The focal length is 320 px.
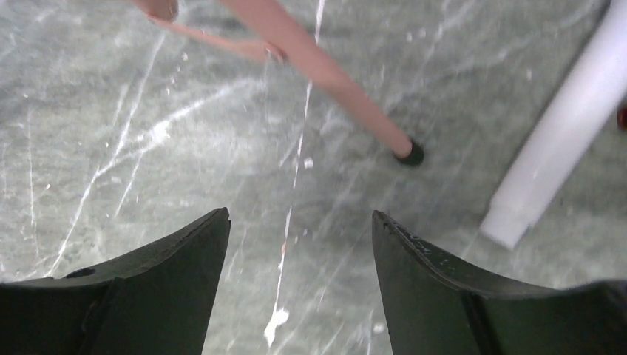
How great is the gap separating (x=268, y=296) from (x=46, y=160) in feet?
0.703

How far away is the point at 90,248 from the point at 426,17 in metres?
0.326

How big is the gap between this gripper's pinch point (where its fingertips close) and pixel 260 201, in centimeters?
11.0

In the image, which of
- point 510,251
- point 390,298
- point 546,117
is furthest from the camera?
point 510,251

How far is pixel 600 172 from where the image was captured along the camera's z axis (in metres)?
0.238

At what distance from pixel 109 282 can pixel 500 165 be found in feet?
0.846

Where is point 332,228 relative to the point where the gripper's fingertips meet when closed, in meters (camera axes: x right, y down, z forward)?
(0.022, 0.021, 0.102)

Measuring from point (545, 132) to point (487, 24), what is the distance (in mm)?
91

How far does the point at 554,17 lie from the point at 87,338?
12.56 inches

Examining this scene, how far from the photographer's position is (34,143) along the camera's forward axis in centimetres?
26.1

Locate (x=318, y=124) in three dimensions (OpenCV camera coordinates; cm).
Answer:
(0.4, -4.2, 24.7)

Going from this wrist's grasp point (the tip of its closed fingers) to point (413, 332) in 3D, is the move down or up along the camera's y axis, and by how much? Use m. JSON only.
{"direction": "down", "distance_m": 0.025}

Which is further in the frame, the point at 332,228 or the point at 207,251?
the point at 332,228

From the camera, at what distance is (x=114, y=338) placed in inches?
2.54

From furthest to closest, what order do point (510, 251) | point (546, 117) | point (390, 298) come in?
point (510, 251) → point (546, 117) → point (390, 298)

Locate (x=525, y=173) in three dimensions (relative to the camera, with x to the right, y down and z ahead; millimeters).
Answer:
(147, -4, 219)

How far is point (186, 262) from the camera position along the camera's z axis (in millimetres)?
100

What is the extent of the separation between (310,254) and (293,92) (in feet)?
0.420

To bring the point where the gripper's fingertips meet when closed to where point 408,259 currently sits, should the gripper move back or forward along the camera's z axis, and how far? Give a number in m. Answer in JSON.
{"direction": "back", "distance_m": 0.056}

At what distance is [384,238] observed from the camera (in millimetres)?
125

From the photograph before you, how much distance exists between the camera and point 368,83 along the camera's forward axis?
0.799 feet

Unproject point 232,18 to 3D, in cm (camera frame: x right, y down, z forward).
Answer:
(-6.2, -12.5, 24.6)

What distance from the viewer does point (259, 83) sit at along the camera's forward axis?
0.248 m

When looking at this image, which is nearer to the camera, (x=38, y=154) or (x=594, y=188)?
(x=594, y=188)

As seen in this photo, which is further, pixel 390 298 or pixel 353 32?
pixel 353 32

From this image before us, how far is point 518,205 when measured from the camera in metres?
0.218

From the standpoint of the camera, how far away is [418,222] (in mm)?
247
